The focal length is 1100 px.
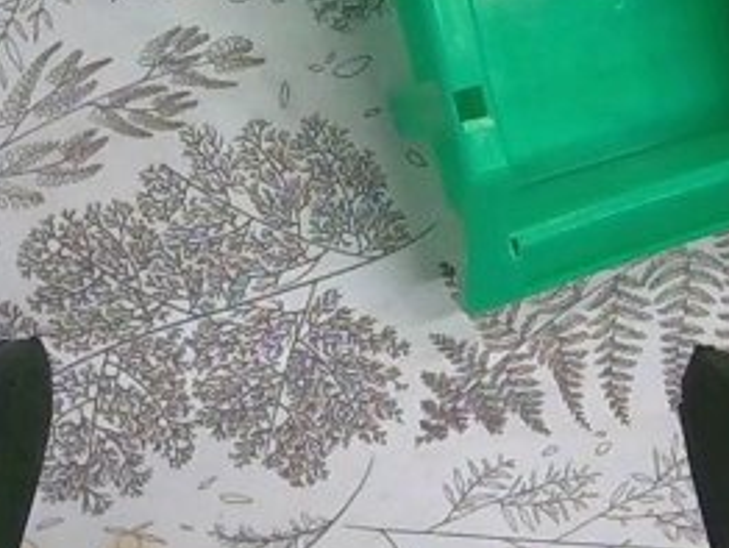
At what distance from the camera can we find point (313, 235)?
313 millimetres

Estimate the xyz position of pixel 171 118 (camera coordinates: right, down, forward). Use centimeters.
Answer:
(-5.4, -4.4, 30.4)

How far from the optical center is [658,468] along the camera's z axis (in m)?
0.338

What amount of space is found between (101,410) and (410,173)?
0.363 ft

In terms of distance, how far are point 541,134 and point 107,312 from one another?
0.134m

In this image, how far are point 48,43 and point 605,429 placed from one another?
0.197m

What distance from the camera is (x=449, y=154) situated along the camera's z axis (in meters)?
0.241

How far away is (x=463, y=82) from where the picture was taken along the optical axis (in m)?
0.228

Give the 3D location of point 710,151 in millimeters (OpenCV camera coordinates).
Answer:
(94, -33, 295)

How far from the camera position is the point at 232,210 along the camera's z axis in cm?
30.9

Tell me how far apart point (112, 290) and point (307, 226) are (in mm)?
57

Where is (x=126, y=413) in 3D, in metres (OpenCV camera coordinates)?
(-0.067, 0.039, 0.311)

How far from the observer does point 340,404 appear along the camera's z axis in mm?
320

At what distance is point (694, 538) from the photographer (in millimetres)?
342

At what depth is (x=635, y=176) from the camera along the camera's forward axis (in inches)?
11.36

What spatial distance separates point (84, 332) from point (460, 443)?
114 millimetres

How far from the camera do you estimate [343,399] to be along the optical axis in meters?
0.320
